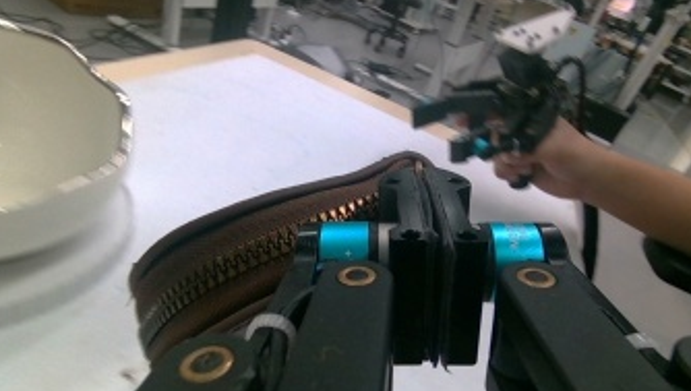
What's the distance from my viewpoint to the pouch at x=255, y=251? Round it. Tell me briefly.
Approximately 12 cm.
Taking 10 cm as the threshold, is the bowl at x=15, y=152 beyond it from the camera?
Yes
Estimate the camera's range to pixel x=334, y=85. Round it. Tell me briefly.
About 72 cm.
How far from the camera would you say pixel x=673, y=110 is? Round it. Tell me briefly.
Looks like 365 cm.
